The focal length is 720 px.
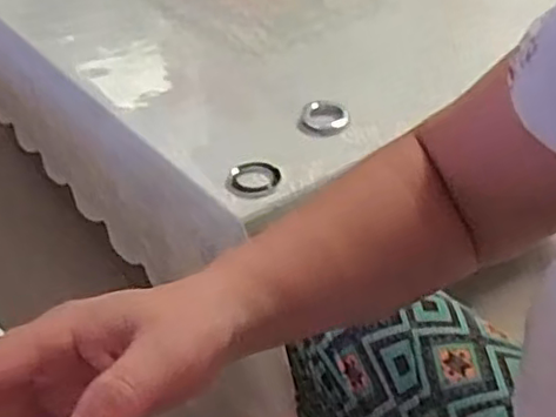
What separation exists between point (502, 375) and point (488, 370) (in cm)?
1.1

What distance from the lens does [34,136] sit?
135.2 cm

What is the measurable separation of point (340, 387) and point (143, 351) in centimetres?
40.4

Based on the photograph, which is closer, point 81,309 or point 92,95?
point 81,309

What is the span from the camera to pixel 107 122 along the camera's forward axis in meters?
1.01

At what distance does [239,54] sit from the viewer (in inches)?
44.35

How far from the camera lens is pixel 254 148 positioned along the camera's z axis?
89.7 cm

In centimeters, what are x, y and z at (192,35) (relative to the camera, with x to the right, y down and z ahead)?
(-14.2, -28.3, 119.0)

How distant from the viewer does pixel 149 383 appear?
0.26 meters

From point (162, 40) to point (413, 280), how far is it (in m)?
0.86

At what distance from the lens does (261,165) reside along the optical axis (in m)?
0.88

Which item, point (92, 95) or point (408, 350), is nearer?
point (408, 350)

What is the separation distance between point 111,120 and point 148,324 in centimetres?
75.9

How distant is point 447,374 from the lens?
0.59m

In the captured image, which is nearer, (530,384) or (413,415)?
(530,384)

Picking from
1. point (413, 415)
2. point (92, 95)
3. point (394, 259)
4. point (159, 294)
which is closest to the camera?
point (159, 294)

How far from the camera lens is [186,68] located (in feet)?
3.54

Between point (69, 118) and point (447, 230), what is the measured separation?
33.49 inches

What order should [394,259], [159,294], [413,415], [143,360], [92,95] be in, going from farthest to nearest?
[92,95]
[413,415]
[394,259]
[159,294]
[143,360]

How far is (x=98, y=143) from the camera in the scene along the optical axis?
1081mm

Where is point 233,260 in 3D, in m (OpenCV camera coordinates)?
(-0.022, 0.025, 0.342)

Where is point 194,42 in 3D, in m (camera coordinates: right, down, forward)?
(-0.135, -0.266, 1.166)

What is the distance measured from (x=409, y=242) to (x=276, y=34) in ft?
2.69
